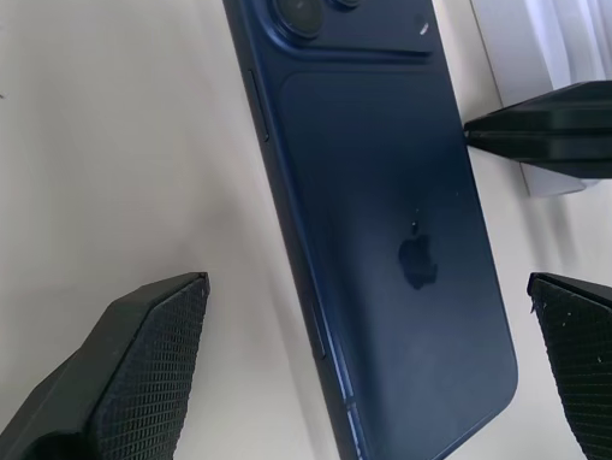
What's the distance from my viewpoint to the spot at 363,412? Roughly is fine.
Answer:
5in
Depth estimate for the spot at 279,39, please. Roughly is fine.
Answer:
5in
Of the spot at 445,196 and the spot at 225,337, which lies nearer to the camera?
Answer:
the spot at 225,337
Tell me whether the spot at 480,428 is closer to the camera than the spot at 330,364.
Answer:
nope
